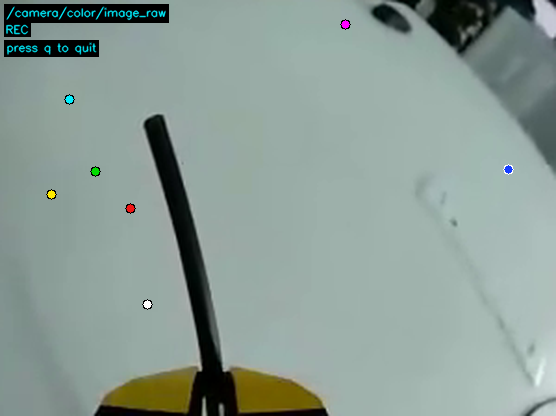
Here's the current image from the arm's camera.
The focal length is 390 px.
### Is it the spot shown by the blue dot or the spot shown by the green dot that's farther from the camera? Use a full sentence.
Checking the spot shown by the blue dot against the spot shown by the green dot, the farther from the camera turns out to be the spot shown by the blue dot.

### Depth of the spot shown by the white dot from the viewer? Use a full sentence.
Measured from the camera, the spot shown by the white dot is 9.5 inches away.

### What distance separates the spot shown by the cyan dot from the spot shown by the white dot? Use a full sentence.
distance from the spot shown by the cyan dot to the spot shown by the white dot is roughly 7.7 inches

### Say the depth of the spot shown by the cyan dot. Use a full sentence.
Judging by eye, the spot shown by the cyan dot is 11.8 inches from the camera.

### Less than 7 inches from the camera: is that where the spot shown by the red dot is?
No

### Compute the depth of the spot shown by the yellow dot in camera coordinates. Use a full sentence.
Measured from the camera, the spot shown by the yellow dot is 9.7 inches away.

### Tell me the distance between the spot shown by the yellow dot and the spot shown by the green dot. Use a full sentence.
The spot shown by the yellow dot and the spot shown by the green dot sit about 1.6 inches from each other.

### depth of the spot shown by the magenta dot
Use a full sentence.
The spot shown by the magenta dot sits 25.6 inches from the camera.

